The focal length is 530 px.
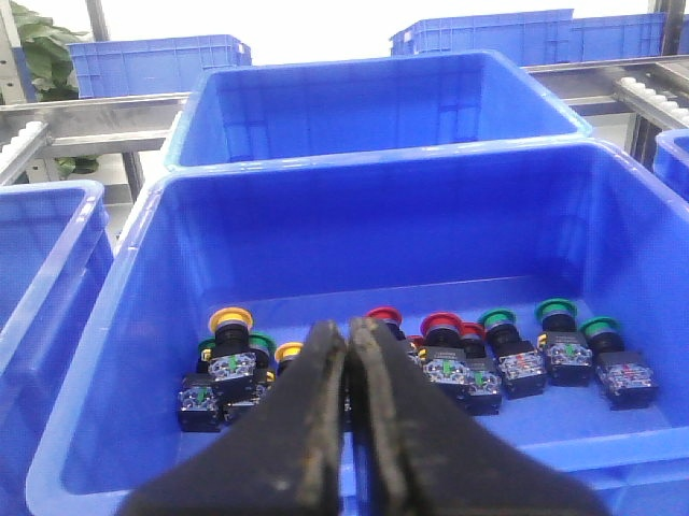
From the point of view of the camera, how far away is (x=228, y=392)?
0.420m

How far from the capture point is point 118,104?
1.085 m

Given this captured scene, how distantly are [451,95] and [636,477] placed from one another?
628 millimetres

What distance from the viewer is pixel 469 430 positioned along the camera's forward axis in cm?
7.0

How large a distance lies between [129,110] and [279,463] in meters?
1.151

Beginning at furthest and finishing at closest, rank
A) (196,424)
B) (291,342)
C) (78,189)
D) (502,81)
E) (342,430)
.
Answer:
(502,81)
(291,342)
(78,189)
(196,424)
(342,430)

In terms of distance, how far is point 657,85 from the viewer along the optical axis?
3.782 feet

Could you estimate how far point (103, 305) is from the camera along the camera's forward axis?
13.30 inches

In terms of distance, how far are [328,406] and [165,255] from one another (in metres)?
0.397

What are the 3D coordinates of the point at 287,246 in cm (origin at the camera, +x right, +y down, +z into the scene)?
(-5.8, 1.3, 53.1)

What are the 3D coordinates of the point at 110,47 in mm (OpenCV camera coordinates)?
(-619, -491, 1401)

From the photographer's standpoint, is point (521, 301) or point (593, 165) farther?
point (521, 301)

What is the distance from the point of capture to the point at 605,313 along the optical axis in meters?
0.504

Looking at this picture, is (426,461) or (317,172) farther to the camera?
(317,172)

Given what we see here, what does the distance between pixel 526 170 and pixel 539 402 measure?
0.211 metres

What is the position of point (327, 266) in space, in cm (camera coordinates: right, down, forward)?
(-1.9, 3.3, 54.9)

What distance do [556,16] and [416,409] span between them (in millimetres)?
1621

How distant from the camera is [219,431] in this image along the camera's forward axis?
17.53 inches

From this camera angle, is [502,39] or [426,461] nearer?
[426,461]

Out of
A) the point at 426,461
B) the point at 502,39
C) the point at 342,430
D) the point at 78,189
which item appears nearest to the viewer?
the point at 426,461

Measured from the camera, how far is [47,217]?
485 millimetres

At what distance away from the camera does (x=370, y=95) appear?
78.3 cm

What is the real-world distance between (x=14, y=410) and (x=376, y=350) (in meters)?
0.305
